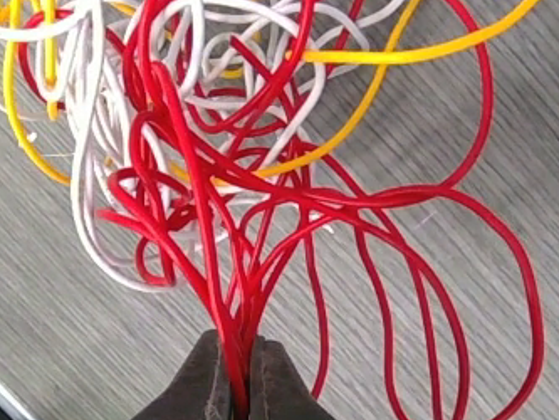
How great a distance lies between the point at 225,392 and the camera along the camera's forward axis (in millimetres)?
109

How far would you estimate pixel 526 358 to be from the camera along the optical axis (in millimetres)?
202

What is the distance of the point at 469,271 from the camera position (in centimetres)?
19.9

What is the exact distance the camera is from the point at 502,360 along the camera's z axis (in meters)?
0.205

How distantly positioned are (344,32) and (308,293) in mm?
78

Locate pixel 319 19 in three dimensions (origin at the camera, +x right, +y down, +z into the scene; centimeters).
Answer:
(1.0, -4.6, 18.2)

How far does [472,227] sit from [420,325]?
0.034m

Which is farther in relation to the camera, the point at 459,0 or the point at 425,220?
the point at 425,220

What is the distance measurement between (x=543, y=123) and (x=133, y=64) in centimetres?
10.1

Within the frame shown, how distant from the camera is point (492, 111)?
181mm

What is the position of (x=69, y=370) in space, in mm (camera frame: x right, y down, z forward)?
(-79, 60, 265)

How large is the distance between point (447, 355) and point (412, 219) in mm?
43

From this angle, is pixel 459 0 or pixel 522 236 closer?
pixel 459 0

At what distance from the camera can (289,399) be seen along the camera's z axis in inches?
4.08

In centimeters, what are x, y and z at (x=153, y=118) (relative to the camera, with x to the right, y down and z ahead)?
(-2.2, -1.6, 12.8)

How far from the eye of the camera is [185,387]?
0.109 metres

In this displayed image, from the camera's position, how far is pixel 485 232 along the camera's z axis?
193mm

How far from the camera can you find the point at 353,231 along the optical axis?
20.4cm

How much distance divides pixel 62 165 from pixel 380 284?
0.348 ft

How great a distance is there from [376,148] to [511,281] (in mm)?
51
